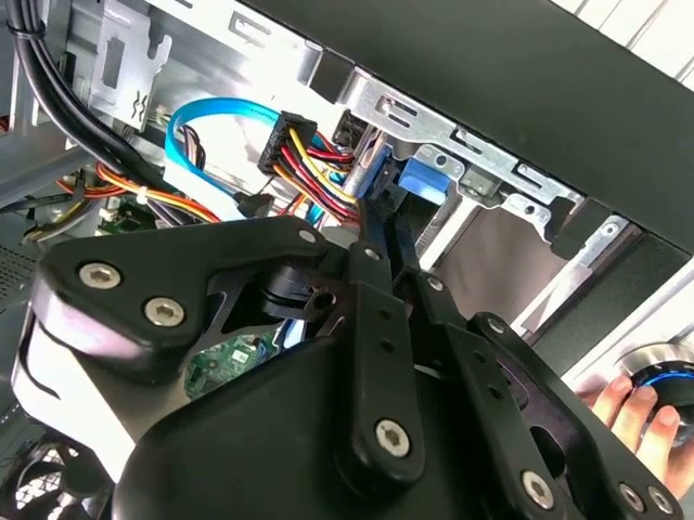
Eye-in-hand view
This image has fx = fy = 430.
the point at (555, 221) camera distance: 0.144 m
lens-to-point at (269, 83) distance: 0.285 m
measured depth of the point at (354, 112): 0.127 m
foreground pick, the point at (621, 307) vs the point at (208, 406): the point at (208, 406)
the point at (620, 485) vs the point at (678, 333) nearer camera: the point at (620, 485)
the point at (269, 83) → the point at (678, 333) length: 0.378 m
